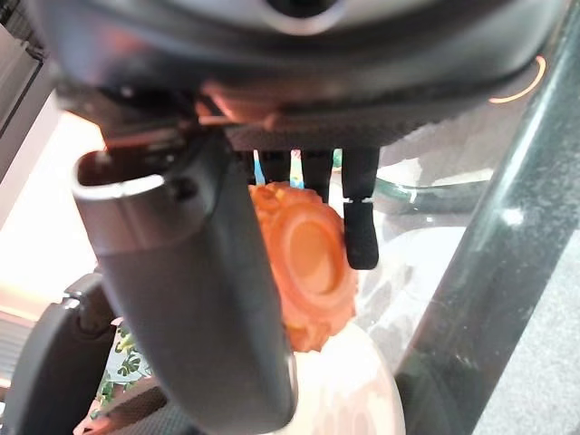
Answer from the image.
1. For my depth test, please say which of the spot at pixel [529, 265] and the spot at pixel [286, 264] is the farther object.
[1] the spot at pixel [529, 265]
[2] the spot at pixel [286, 264]
1
2. Find the distance between the spot at pixel [359, 210] and the camera.
[1] 0.028 meters
[2] 0.268 meters
[3] 0.126 meters
[4] 0.059 meters
3
3. What's the camera depth reading for the spot at pixel [417, 419]?
[1] 0.410 meters
[2] 0.195 meters
[3] 0.093 meters
2
4. How far is it from the spot at pixel [286, 264] over to the spot at pixel [560, 257]?
[1] 0.188 meters
[2] 0.276 meters
1
5. Give me the direct distance from the spot at pixel [359, 210] to the spot at pixel [118, 173].
[1] 0.099 meters
[2] 0.059 meters
[3] 0.035 meters
[4] 0.168 meters
1
